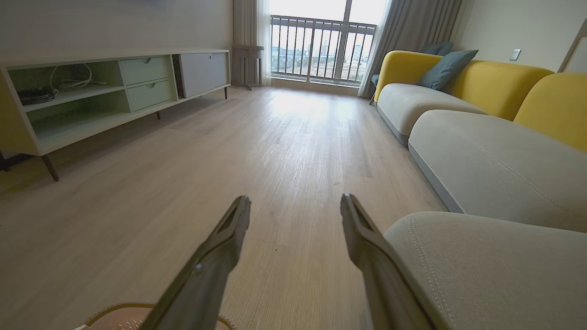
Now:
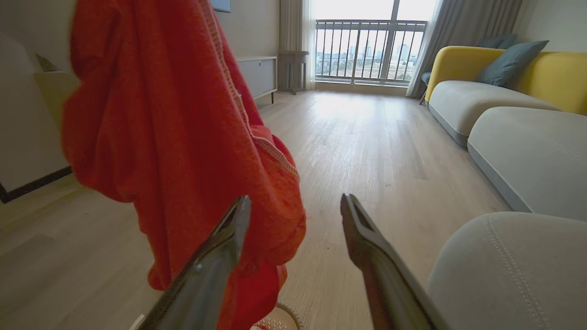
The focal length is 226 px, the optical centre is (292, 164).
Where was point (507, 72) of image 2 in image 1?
[443, 77]
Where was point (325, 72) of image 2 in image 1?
[281, 69]
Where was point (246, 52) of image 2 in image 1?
[196, 43]
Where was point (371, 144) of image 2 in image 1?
[323, 143]
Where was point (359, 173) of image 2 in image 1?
[310, 171]
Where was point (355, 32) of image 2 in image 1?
[309, 30]
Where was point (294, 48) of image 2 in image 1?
[249, 43]
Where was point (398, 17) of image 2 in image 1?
[350, 19]
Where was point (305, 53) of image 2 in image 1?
[260, 48]
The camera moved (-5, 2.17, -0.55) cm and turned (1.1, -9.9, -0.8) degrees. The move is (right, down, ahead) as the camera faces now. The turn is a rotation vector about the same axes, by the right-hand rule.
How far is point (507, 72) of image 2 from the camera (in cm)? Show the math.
In image 1: (443, 77)
Lens distortion: too large to triangulate
Estimated depth ≈ 181.3 cm
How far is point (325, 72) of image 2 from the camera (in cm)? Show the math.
In image 1: (281, 69)
Lens distortion: small
With the camera's turn undone = (281, 69) rotated by (-1.1, 9.9, 0.8) degrees = (321, 74)
Disparity in x = 321 - 325 = -4 px, too small to triangulate
Estimated depth ≈ 378.8 cm
